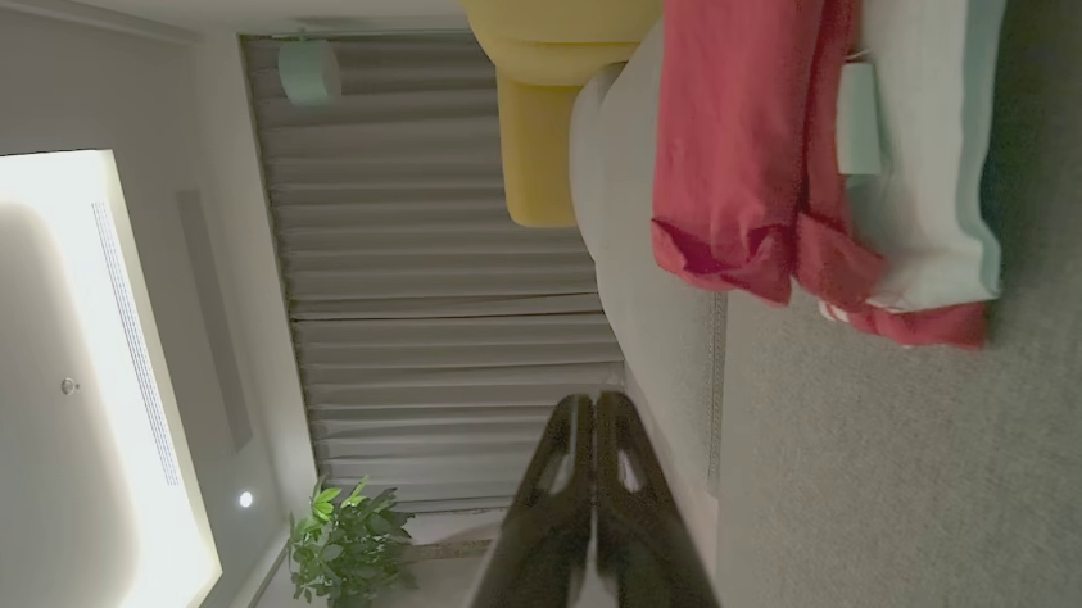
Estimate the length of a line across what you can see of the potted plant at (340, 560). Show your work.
True size ≈ 56.6 cm
Edge pixels: (293, 564), (401, 555)
Apparent size = sqrt((401 - 293)^2 + (564 - 555)^2) = 108 px
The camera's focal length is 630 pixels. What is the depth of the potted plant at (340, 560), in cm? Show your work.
Distance from the camera = focal length * true size / apparent size = 630 * 56.6 / 108 = 330.2 cm
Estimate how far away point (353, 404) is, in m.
4.03
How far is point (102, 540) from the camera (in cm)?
259.4
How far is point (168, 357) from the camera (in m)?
3.11
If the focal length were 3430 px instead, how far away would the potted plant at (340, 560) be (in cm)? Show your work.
Distance from the camera = focal length * true size / apparent size = 3430 * 56.6 / 108 = 1797.6 cm
